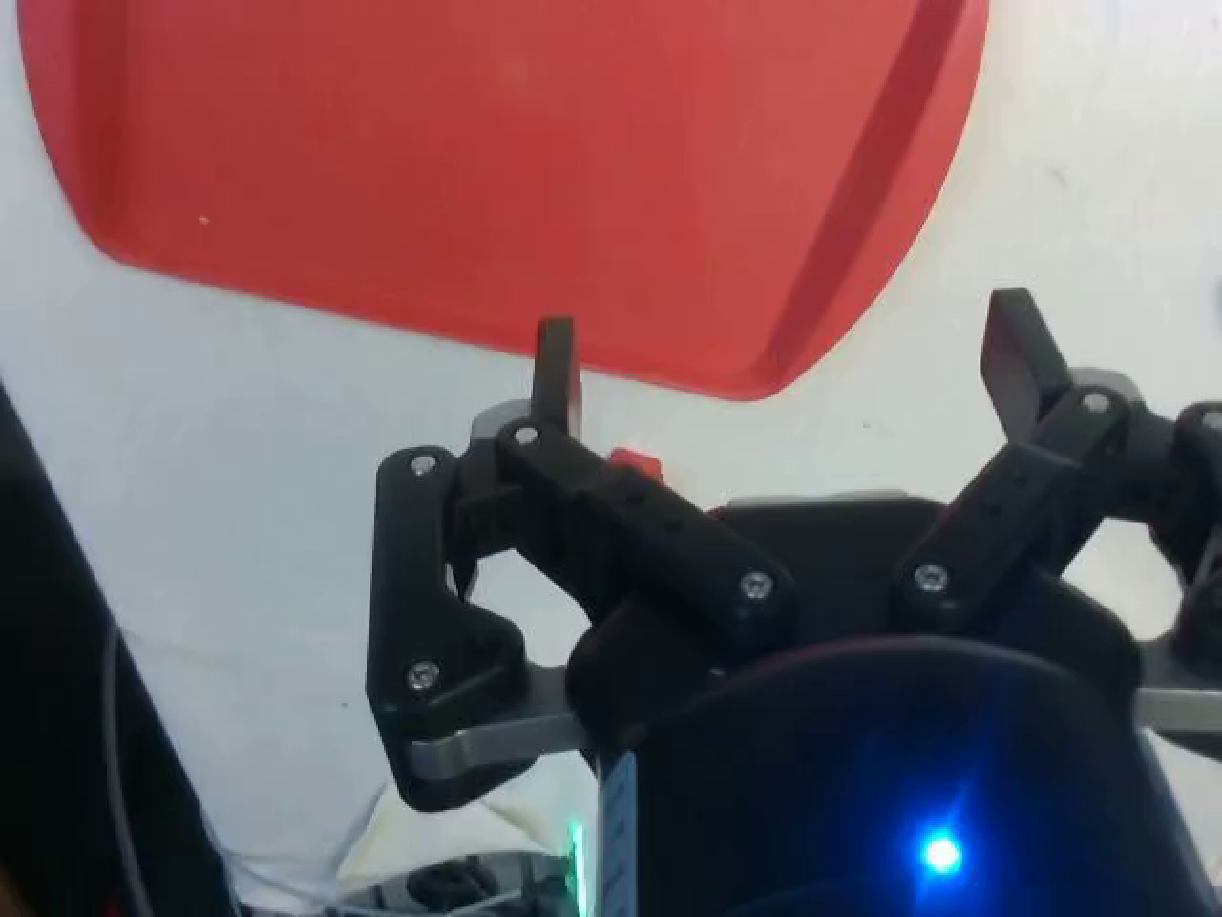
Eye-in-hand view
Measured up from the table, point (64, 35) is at 3 cm.
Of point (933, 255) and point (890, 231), point (890, 231) is higher.
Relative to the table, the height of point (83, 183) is 2 cm.
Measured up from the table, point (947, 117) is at 2 cm.
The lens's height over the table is 51 cm.
